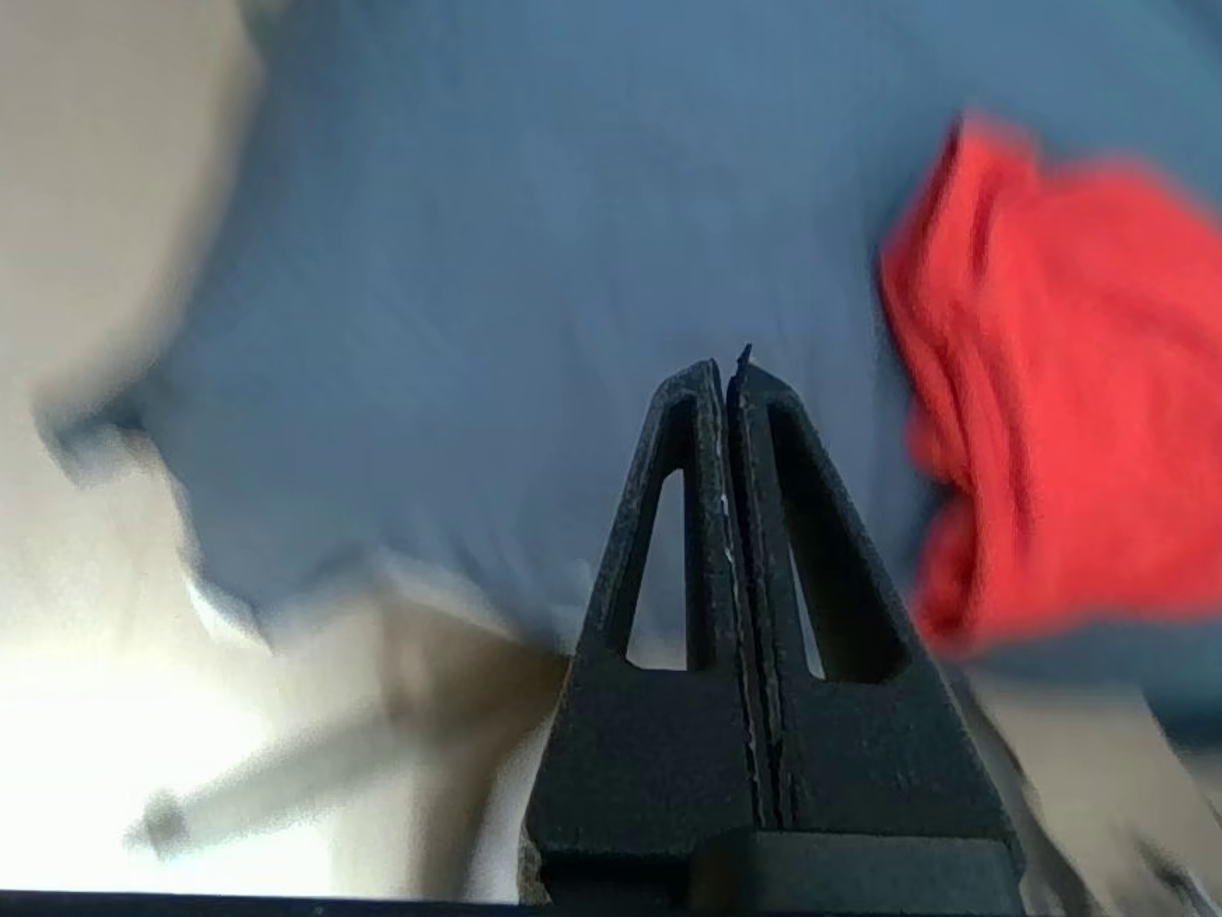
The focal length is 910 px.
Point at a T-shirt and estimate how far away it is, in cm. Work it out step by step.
Position in the image: (1175, 415)
Edge pixels: (1151, 172), (1213, 613)
Apparent span = √((1213 - 1151)² + (613 - 172)²) = 445 px
Real span ≈ 19.7 cm
Depth = focal length × real span / apparent span = 910 × 19.7 / 445 = 40.3 cm
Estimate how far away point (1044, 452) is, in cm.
35.4
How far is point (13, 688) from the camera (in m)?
0.712
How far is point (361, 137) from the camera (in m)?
0.302
